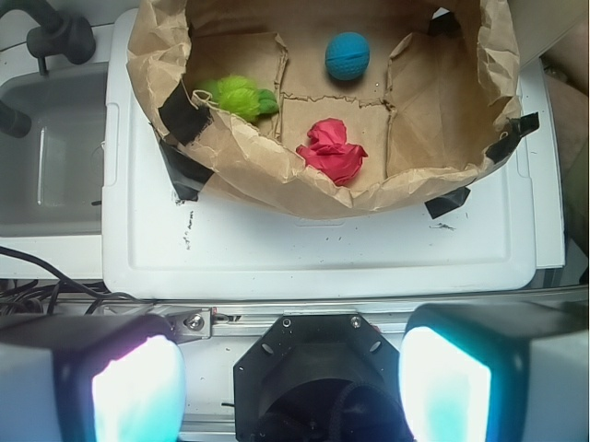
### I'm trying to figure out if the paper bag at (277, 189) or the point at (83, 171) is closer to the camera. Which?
paper bag at (277, 189)

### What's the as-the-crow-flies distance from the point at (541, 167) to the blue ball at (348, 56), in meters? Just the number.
0.227

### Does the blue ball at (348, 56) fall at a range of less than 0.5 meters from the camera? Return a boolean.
True

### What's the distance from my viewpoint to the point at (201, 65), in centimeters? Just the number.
29.1

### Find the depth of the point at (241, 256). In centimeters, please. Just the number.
28.7

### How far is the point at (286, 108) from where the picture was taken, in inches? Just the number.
11.4

